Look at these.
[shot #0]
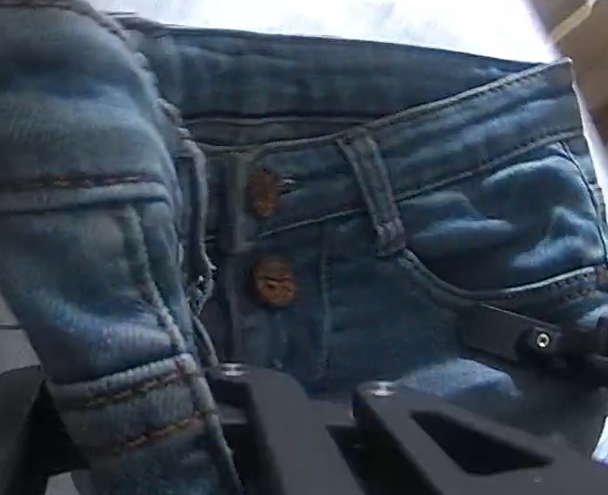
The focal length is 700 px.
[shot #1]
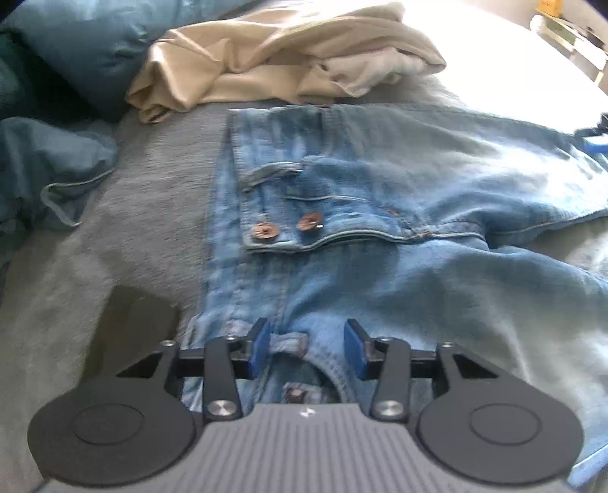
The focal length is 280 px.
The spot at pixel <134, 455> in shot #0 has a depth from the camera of 3.5 inches.
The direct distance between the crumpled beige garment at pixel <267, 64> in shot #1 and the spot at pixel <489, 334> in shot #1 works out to 16.1 inches.
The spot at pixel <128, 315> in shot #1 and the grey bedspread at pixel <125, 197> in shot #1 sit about 5.4 inches from each other.
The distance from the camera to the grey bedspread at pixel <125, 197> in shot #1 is 10.2 inches.
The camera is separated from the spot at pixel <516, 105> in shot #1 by 12.5 inches.
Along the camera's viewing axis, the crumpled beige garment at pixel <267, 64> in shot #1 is 13.1 inches out.
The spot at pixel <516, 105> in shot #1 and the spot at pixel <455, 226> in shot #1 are 13.7 inches apart.
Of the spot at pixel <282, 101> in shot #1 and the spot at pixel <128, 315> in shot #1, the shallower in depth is the spot at pixel <128, 315> in shot #1.
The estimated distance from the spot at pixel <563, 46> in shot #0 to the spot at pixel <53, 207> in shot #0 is 80.9 inches.
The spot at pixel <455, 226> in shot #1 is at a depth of 7.4 inches.
